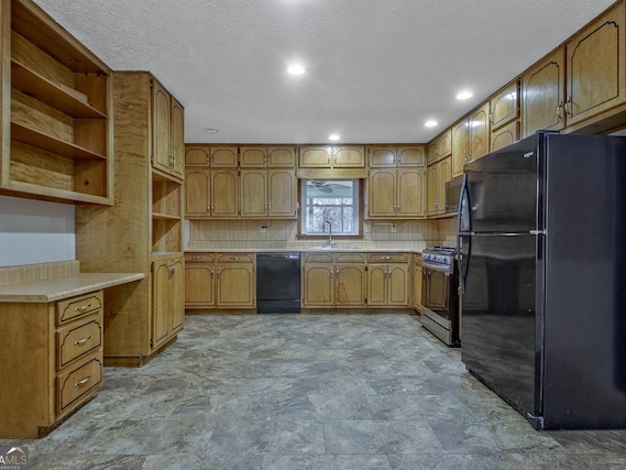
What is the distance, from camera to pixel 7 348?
1.85 m

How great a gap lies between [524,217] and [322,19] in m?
1.71

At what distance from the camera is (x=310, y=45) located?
2410mm

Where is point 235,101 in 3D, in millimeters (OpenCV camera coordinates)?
(-771, -1329, 3455)

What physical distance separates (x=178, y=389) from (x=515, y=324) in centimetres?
232

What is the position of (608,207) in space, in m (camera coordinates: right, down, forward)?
(1.67, -0.15, 1.97)

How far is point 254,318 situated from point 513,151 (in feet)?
11.7

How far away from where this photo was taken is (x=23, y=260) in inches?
91.2

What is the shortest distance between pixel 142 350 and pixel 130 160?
62.9 inches

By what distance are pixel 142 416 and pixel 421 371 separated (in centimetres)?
207

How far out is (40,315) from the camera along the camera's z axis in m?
1.85

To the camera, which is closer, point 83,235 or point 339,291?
point 83,235

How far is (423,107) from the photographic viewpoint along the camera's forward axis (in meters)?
3.62

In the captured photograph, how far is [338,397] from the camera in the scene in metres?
2.37

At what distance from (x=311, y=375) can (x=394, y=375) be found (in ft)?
2.15

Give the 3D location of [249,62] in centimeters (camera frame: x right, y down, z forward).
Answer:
(-49, -132, 265)

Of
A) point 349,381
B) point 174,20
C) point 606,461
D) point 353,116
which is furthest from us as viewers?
point 353,116

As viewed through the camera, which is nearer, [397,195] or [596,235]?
[596,235]

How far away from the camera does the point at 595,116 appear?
83.4 inches

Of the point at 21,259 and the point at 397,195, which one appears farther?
the point at 397,195

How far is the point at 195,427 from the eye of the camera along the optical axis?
200cm

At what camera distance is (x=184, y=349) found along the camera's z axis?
3.35 m

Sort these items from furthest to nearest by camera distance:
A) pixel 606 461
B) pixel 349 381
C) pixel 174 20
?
pixel 349 381 → pixel 174 20 → pixel 606 461
